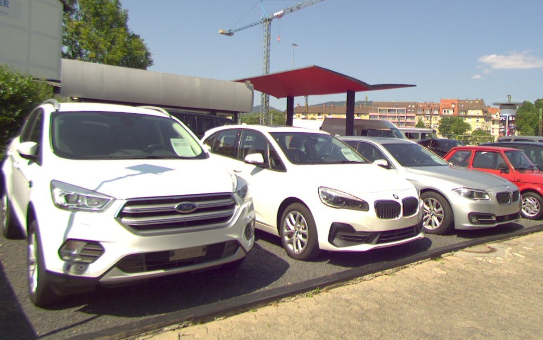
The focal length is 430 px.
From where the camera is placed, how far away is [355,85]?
20.1 metres

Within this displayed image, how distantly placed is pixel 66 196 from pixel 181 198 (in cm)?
84

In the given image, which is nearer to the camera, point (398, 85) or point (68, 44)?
point (398, 85)

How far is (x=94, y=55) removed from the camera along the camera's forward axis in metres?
42.7

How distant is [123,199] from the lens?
3.28 metres

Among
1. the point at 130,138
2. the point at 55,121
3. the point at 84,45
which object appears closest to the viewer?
the point at 55,121

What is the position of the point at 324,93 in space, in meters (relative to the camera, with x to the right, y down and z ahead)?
(2.91, -4.00, 22.92)

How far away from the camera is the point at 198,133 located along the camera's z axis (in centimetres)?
506

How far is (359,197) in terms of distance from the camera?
185 inches

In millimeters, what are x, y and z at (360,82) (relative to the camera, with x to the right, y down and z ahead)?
(4190, -3937, 19595)

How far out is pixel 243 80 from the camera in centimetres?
2343

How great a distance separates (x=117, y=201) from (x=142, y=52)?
45381 millimetres

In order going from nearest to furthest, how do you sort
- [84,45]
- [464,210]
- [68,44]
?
[464,210]
[84,45]
[68,44]

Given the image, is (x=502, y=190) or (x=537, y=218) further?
(x=537, y=218)

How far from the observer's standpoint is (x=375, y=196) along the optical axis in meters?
4.69

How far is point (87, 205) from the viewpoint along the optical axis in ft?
11.3

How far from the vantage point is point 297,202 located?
16.4ft

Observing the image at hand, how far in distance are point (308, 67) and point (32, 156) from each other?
15.5 m

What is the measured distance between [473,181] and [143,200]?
15.7 feet

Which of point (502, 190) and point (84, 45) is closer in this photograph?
point (502, 190)

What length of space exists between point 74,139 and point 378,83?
1725 cm

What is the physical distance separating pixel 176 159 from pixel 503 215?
16.0 feet

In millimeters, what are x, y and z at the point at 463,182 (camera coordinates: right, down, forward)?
(2838, 180, 6066)
